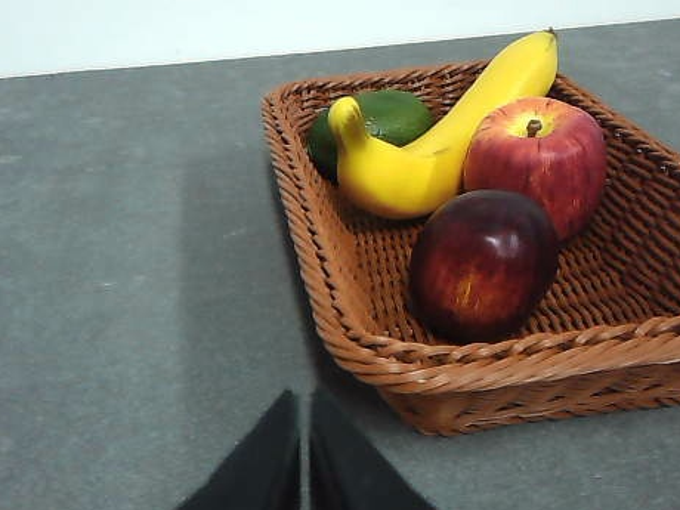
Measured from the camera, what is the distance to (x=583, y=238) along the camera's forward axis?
0.369m

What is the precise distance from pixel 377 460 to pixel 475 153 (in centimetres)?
27.2

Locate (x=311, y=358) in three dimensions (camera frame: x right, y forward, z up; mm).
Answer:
(-13, 308, -48)

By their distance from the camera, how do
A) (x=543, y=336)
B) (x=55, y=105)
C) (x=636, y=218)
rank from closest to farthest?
(x=543, y=336), (x=636, y=218), (x=55, y=105)

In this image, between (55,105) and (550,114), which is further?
(55,105)

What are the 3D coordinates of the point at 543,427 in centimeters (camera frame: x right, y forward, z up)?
(8.1, 27.3, -6.9)

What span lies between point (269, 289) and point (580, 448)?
166 mm

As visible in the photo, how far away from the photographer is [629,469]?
0.257 metres

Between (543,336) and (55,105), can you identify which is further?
(55,105)

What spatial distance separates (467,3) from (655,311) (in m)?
0.491

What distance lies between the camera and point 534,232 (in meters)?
0.275

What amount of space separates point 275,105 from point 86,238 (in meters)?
0.140

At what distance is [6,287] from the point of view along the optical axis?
0.356 metres

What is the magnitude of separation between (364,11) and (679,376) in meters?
0.538

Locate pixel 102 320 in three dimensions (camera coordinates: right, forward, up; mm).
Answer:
(-119, 332, -33)

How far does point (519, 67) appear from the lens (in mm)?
404

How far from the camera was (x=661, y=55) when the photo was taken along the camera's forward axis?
2.174ft

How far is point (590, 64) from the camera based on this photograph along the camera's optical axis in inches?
25.49

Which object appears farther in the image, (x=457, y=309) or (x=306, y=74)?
(x=306, y=74)

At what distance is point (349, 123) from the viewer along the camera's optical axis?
0.317m

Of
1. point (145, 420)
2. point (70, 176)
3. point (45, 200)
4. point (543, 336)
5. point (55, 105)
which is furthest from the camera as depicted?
point (55, 105)

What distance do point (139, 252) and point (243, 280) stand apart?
70 millimetres

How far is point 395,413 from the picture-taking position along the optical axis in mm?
279
